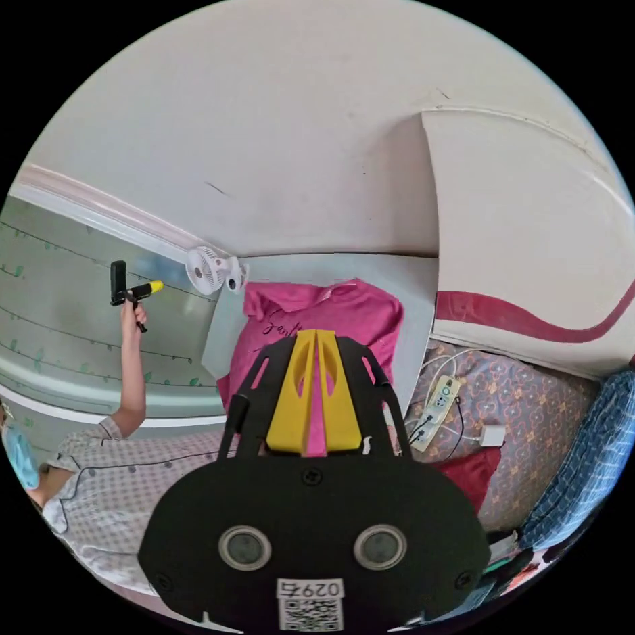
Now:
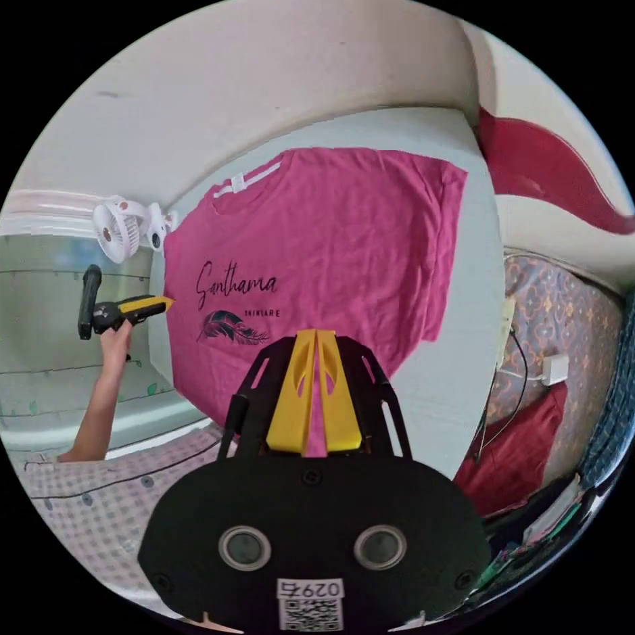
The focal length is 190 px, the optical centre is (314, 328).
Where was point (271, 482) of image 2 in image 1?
on the gripper
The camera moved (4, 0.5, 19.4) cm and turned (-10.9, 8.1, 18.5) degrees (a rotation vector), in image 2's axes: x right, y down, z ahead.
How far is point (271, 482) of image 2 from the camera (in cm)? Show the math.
In image 1: it moves with the camera, so can't triangulate
Depth ≈ 4.2 cm
